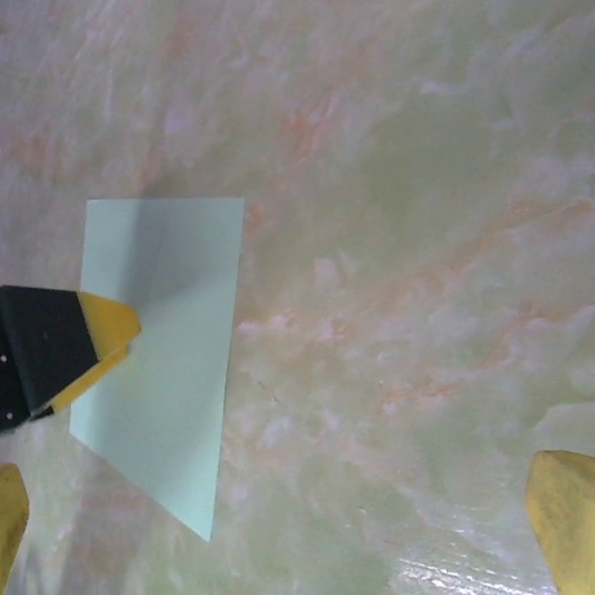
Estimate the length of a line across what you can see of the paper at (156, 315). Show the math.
Real span ≈ 19.4 cm
Endpoints: (142, 486), (166, 198)
Span in pixels = √((166 - 142)² + (486 - 198)²) = 289 px
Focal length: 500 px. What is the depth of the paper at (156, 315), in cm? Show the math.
Distance = focal length · real span / span in pixels = 500 · 19.4 / 289 = 33.6 cm
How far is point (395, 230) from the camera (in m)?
0.206
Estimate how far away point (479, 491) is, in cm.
17.8
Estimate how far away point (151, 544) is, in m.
0.330
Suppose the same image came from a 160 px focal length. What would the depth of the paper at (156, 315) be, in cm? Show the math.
Distance = focal length · real span / span in pixels = 160 · 19.4 / 289 = 10.7 cm
